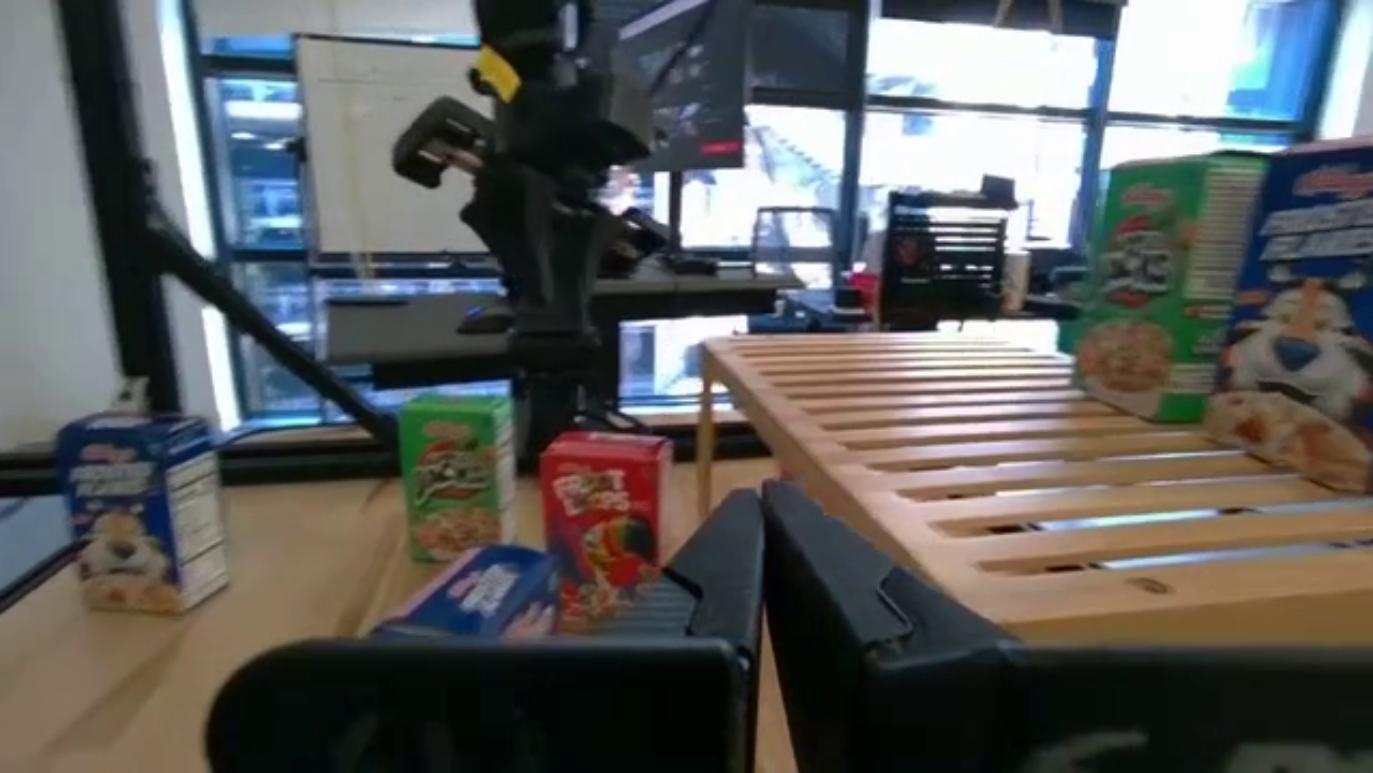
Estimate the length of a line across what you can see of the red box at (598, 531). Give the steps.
Actual span ≈ 7.2 cm
Endpoints: (545, 531), (659, 531)
Span in pixels = 659 - 545 = 114 px
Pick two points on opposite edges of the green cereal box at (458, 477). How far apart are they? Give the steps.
Actual span ≈ 8.0 cm
Endpoints: (404, 479), (513, 475)
Span in pixels = √((513 - 404)² + (479 - 475)²) = 109 px
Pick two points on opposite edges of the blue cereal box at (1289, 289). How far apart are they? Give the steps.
Actual span ≈ 12.1 cm
Endpoints: (1289, 151), (1289, 464)
Span in pixels = 464 - 151 = 313 px
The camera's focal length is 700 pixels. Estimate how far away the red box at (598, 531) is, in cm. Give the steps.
Distance = focal length · actual span / span in pixels = 700 · 7.2 / 114 = 44.2 cm
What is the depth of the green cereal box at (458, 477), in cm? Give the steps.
Distance = focal length · actual span / span in pixels = 700 · 8.0 / 109 = 51.4 cm
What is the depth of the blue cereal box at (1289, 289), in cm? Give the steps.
Distance = focal length · actual span / span in pixels = 700 · 12.1 / 313 = 27.1 cm
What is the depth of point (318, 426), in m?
0.817
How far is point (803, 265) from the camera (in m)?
3.669
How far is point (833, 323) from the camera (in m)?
2.738
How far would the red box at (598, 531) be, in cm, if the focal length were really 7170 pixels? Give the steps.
Distance = focal length · actual span / span in pixels = 7170 · 7.2 / 114 = 452.8 cm
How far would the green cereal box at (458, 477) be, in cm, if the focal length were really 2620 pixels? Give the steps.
Distance = focal length · actual span / span in pixels = 2620 · 8.0 / 109 = 192.3 cm
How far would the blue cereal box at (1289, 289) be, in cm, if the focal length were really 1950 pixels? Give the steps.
Distance = focal length · actual span / span in pixels = 1950 · 12.1 / 313 = 75.4 cm
